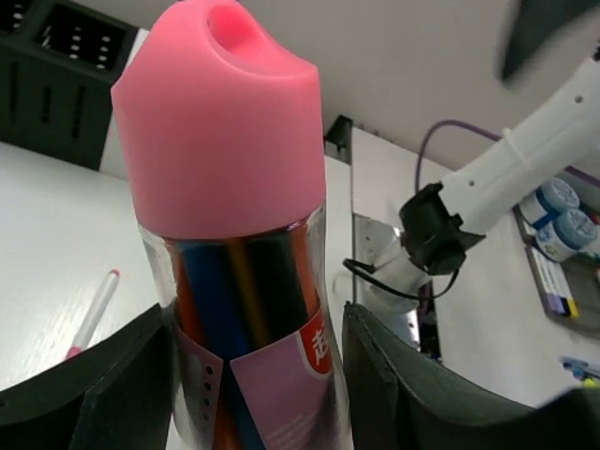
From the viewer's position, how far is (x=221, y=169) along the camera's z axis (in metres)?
0.094

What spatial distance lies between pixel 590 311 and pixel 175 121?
0.908m

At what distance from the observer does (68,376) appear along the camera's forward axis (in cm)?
8.7

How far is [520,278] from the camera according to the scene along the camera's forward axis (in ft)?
2.693

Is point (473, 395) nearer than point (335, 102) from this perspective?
Yes

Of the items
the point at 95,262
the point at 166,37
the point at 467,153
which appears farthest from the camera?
the point at 467,153

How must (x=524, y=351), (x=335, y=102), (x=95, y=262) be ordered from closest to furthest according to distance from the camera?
(x=95, y=262) → (x=524, y=351) → (x=335, y=102)

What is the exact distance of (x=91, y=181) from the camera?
0.566 metres

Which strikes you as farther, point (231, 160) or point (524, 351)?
point (524, 351)

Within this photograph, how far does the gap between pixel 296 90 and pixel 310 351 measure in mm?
59

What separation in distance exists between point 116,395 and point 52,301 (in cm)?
42.7

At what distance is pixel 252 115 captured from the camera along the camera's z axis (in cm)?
9.2

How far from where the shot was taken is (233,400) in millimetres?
114

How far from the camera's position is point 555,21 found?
112mm

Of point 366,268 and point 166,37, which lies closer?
point 166,37

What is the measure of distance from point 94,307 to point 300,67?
1.449 feet

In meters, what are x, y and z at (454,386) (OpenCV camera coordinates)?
(0.026, 0.027, 0.084)

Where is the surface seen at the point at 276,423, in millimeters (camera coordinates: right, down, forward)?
(-6, 47, 117)

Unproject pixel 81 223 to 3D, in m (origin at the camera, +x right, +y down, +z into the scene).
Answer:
(-0.233, -0.002, 0.528)

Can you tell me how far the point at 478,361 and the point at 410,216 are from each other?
239 millimetres

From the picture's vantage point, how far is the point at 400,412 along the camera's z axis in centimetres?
7.8

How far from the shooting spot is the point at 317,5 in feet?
2.397

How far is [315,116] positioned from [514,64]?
51mm
